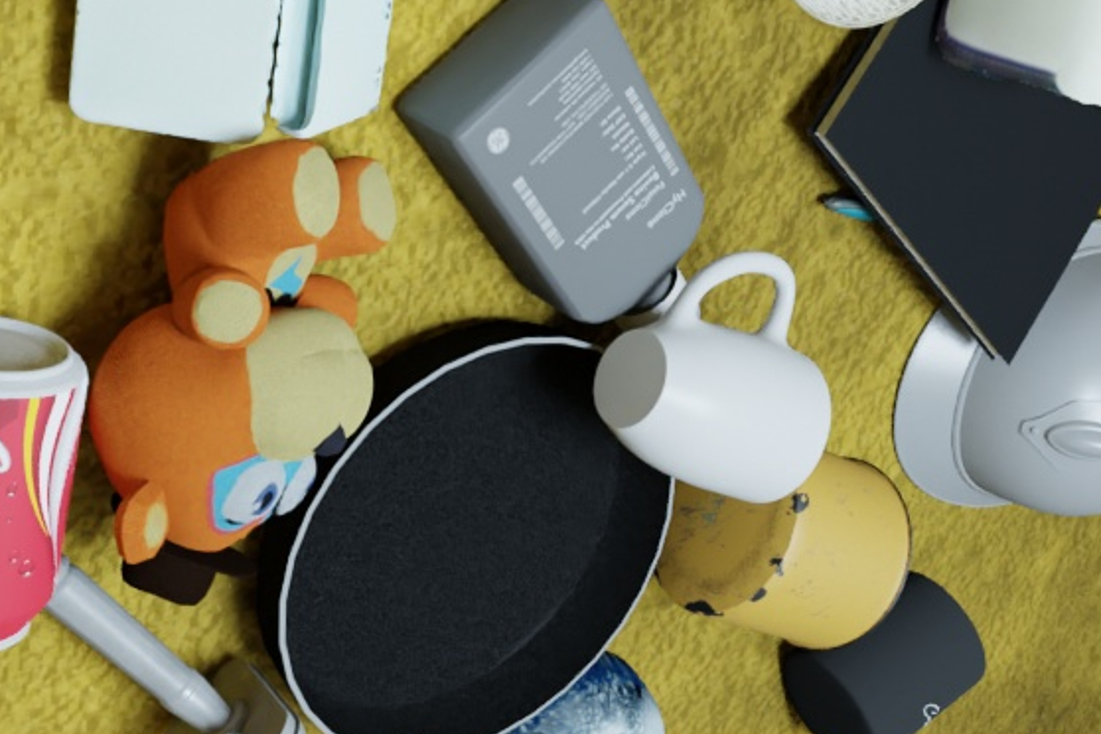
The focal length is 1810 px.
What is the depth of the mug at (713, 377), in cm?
78.2
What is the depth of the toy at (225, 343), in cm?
65.3
